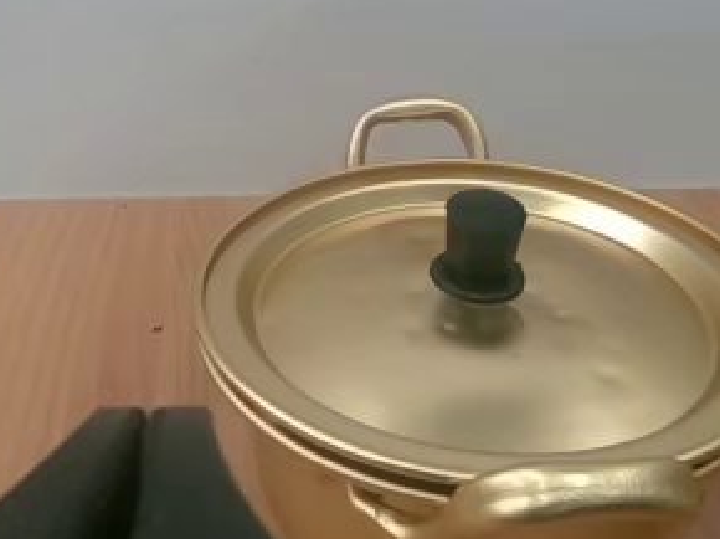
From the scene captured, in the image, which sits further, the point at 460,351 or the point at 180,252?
the point at 180,252

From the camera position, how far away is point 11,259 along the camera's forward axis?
437 mm

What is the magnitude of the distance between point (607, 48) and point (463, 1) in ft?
0.247

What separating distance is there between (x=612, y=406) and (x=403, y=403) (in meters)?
0.053

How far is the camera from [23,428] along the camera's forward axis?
1.116ft

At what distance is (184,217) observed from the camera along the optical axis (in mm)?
476

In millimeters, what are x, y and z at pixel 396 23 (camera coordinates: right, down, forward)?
(16, -116, 456)

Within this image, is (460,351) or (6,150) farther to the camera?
(6,150)

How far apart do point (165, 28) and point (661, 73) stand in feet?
0.791

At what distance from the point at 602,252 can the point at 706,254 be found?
1.23 inches

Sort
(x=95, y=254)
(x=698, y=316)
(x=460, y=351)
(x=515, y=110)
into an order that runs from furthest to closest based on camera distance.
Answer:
(x=515, y=110), (x=95, y=254), (x=698, y=316), (x=460, y=351)

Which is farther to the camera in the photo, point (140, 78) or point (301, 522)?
point (140, 78)

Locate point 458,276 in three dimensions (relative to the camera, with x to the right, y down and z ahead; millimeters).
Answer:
(28, 2, 287)

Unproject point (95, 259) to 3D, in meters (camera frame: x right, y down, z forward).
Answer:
(-0.123, -0.005, 0.440)

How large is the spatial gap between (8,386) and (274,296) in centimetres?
12.8

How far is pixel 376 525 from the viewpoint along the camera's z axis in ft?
0.799

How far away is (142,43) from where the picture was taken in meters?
0.448

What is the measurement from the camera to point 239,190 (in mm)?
496

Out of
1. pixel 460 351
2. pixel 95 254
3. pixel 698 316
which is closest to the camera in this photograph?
pixel 460 351

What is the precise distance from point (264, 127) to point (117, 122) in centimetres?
7.3

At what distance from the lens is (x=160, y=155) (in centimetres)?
48.1

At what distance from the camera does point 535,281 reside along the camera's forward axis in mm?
298

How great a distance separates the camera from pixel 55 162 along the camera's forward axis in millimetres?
477
